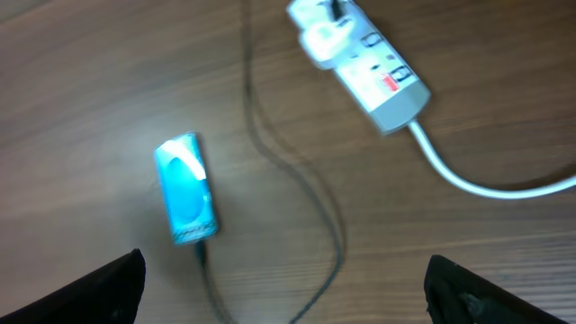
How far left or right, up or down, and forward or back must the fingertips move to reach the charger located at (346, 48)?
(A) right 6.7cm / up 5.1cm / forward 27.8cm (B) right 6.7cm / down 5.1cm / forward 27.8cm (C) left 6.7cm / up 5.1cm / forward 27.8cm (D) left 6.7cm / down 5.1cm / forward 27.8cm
A

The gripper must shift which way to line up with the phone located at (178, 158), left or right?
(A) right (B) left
B

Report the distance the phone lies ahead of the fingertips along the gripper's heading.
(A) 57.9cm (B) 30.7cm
B

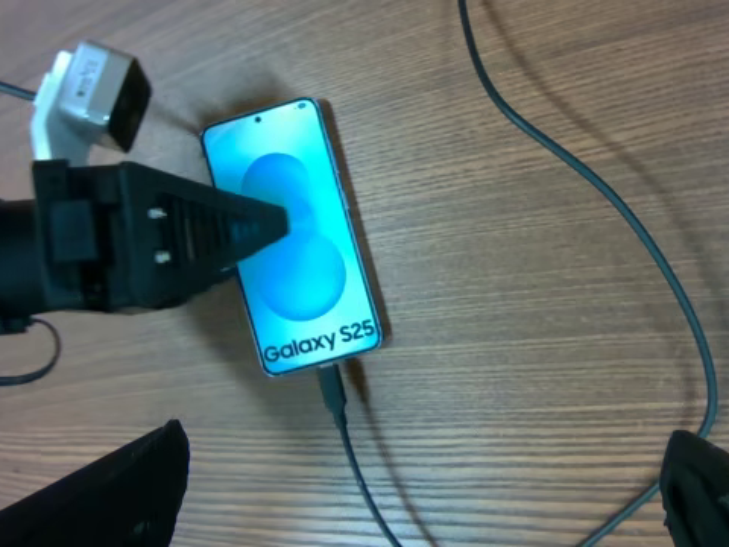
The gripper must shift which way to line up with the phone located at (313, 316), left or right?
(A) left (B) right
A

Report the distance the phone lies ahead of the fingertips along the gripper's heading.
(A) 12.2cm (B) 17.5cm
B

